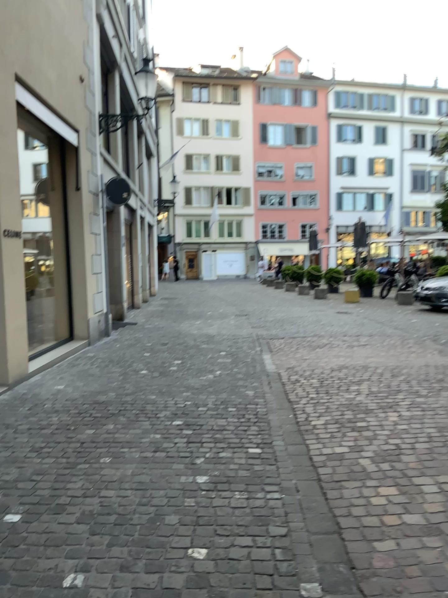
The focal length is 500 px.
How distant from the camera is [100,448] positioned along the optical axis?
352 centimetres

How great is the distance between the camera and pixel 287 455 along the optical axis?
11.2 feet

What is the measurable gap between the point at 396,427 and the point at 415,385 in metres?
1.12

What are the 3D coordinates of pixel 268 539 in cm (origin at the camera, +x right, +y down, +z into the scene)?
(22, 119, 238)

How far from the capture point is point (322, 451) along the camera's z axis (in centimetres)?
346

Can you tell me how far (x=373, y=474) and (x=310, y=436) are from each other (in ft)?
2.55

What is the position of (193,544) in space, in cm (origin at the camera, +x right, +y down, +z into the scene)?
(-14, 119, 234)

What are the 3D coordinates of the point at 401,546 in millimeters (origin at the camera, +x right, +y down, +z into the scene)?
(819, 1166, 2279)

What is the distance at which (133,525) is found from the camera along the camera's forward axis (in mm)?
2498

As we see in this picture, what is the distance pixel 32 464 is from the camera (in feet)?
10.7

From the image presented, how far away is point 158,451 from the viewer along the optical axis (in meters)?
3.49

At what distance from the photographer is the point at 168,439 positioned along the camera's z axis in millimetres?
3732

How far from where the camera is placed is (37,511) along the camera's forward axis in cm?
264

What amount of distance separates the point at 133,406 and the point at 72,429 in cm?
71

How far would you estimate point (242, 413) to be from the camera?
4.40 metres
